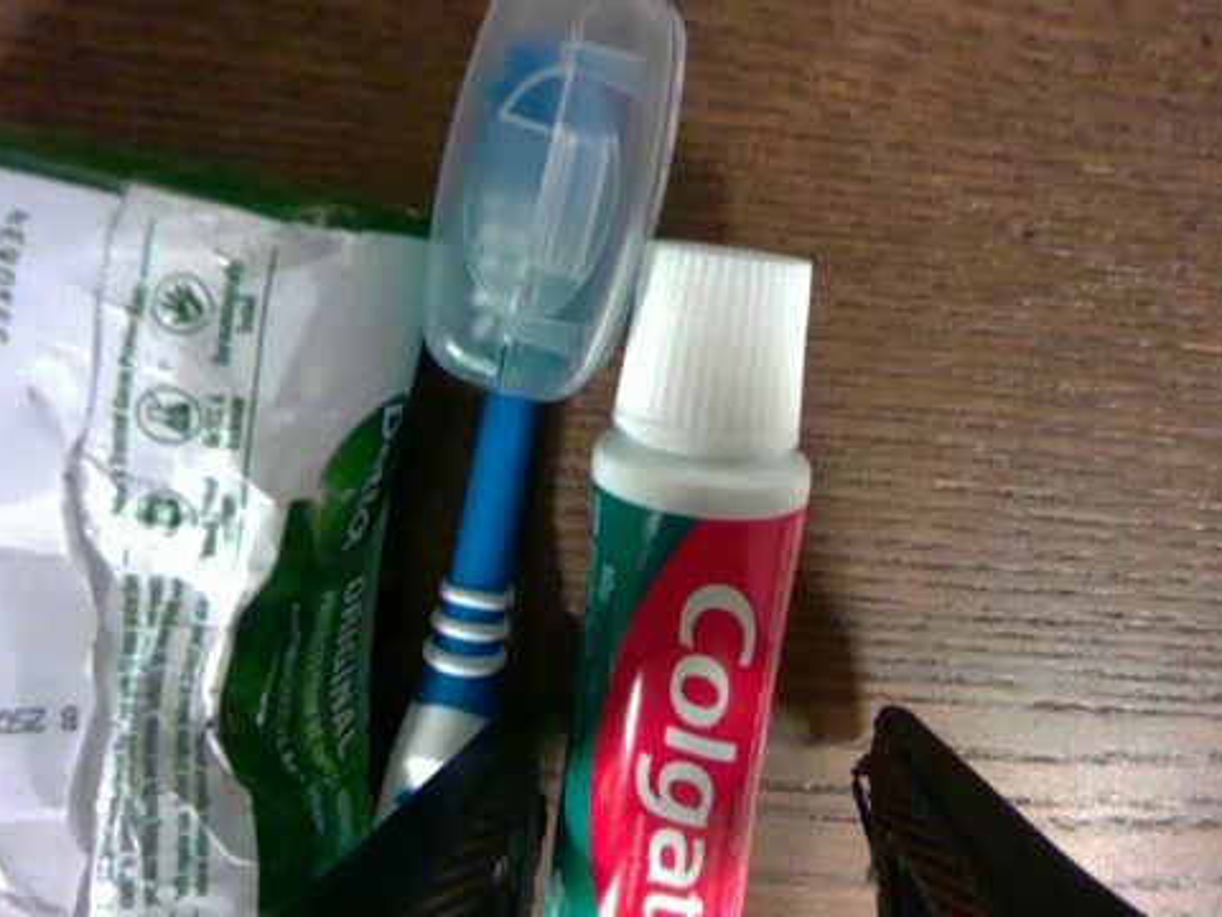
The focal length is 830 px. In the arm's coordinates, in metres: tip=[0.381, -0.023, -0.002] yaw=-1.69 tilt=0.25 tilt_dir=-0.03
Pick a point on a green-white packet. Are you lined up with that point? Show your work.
Green-white packet: at (156, 317)
Where the gripper would land: (703, 753)
Offset right in the image ≈ -0.042 m
Offset up in the image ≈ 0.049 m
Image right, in the arm's axes = (cos(yaw), sin(yaw)) = (cos(-1.69), sin(-1.69)) = (-0.119, -0.993)
Image up, in the arm's axes = (-sin(yaw), cos(yaw)) = (0.993, -0.119)
Move = offset right * image right + offset up * image up = -0.042 * (-0.119, -0.993) + 0.049 * (0.993, -0.119) = (0.054, 0.036) m
New position = tip + move = (0.381, -0.023) + (0.054, 0.036) = (0.435, 0.013) m
Length of the move = sqrt(0.054^2 + 0.036^2) = 0.065 m
Lined up (within 0.02 m)? 0.065 >= 0.02, so no
